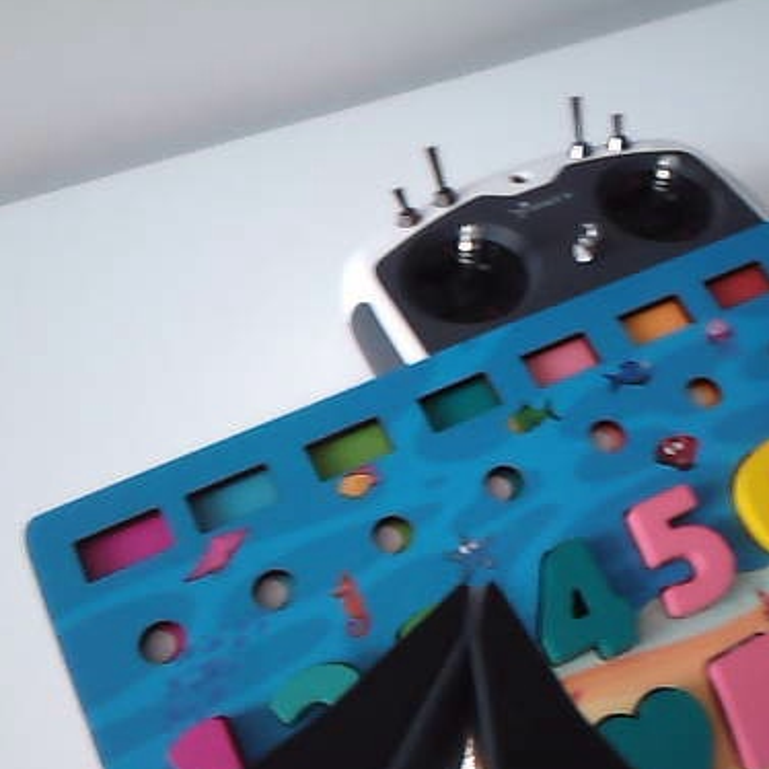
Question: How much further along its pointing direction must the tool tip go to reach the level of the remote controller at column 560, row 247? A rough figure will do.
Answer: Around 10 in

